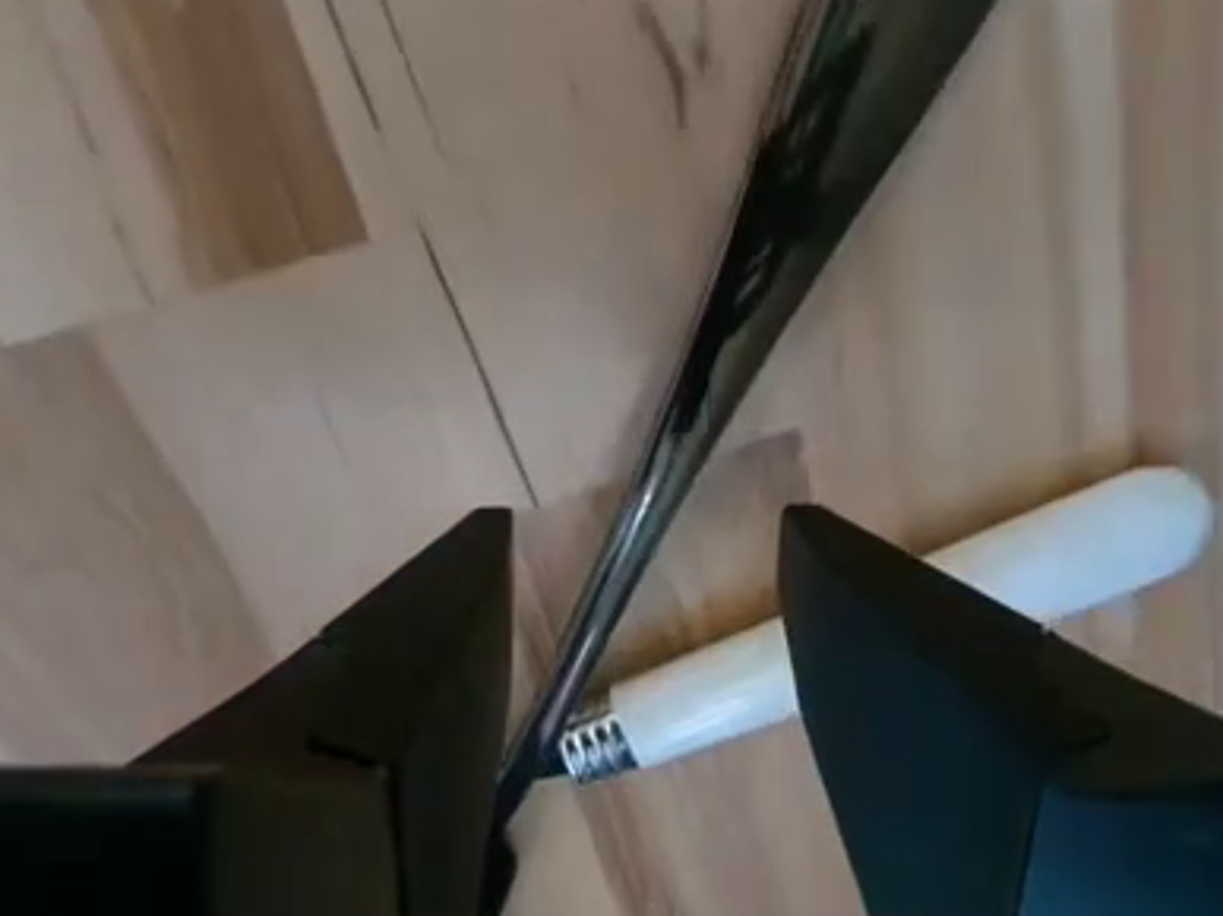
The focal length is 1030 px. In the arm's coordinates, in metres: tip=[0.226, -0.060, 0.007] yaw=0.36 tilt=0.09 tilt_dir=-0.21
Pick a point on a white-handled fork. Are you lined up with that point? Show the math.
White-handled fork: pixel (1088, 544)
Spot straight below the gripper: (634, 476)
Gap right in the picture ≈ 0.062 m
Gap up in the picture ≈ -0.015 m
Picture right, in the arm's axes = (cos(yaw), sin(yaw)) = (cos(0.36), sin(0.36)) = (0.936, 0.352)
Picture up, in the arm's axes = (-sin(yaw), cos(yaw)) = (-0.352, 0.936)
Move = gap right × picture right + gap up × picture up = 0.062 × (0.936, 0.352) + (-0.015) × (-0.352, 0.936) = (0.063, 0.008) m
New position = tip + move = (0.226, -0.060) + (0.063, 0.008) = (0.289, -0.052) m
Distance to move = √(0.063² + 0.008²) = 0.064 m
Lined up (within 0.02 m)? 0.064 ≥ 0.02, so no
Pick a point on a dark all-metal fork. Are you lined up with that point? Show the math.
Dark all-metal fork: pixel (763, 276)
Spot straight below the gripper: (634, 476)
Gap right in the picture ≈ 0.014 m
Gap up in the picture ≈ 0.026 m
Picture right, in the arm's axes = (cos(yaw), sin(yaw)) = (cos(0.36), sin(0.36)) = (0.936, 0.352)
Picture up, in the arm's axes = (-sin(yaw), cos(yaw)) = (-0.352, 0.936)
Move = gap right × picture right + gap up × picture up = 0.014 × (0.936, 0.352) + 0.026 × (-0.352, 0.936) = (0.004, 0.029) m
New position = tip + move = (0.226, -0.060) + (0.004, 0.029) = (0.230, -0.031) m
Distance to move = √(0.004² + 0.029²) = 0.029 m
Lined up (within 0.02 m)? 0.029 ≥ 0.02, so no
